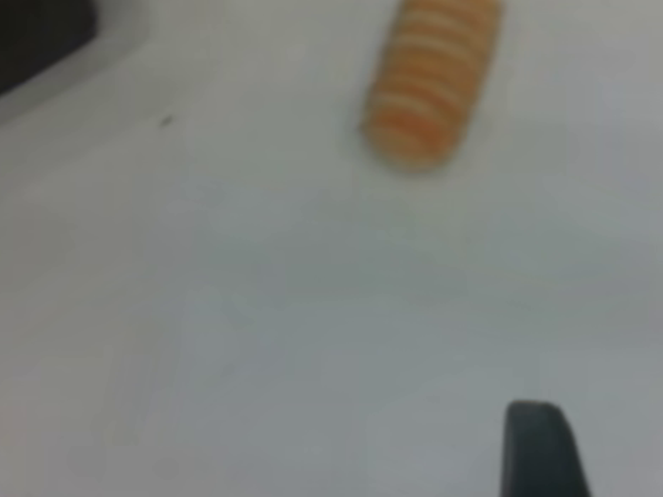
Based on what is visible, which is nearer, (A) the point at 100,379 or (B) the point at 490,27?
(A) the point at 100,379

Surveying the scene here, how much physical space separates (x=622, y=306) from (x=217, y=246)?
0.750 feet

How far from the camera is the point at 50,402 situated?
46.8cm

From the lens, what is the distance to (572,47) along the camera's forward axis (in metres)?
0.544

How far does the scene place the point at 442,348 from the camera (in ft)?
1.514

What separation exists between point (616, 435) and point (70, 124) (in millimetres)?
370

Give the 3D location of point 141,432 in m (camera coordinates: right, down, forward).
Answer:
(-0.099, 0.096, 0.456)

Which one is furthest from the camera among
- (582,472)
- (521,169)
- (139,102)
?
(139,102)

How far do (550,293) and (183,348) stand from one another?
20.3 centimetres

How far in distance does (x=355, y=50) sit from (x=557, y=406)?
259 millimetres

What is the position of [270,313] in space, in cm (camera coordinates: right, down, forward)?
(-3.4, 3.6, 48.0)

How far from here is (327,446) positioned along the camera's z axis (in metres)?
0.444

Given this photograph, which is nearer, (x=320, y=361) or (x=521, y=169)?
(x=320, y=361)

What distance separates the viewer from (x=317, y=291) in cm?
48.3

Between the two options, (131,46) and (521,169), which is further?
(131,46)

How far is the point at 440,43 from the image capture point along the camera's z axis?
1.647 ft

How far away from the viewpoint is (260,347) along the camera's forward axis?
0.471 metres

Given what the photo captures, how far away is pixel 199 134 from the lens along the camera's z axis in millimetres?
538

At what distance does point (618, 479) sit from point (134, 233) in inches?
11.69

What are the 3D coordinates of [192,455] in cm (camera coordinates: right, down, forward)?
(-7.1, 10.6, 44.8)

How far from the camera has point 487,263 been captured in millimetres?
482

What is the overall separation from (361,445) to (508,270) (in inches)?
5.01

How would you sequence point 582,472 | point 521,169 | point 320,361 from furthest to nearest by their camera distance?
point 521,169, point 320,361, point 582,472
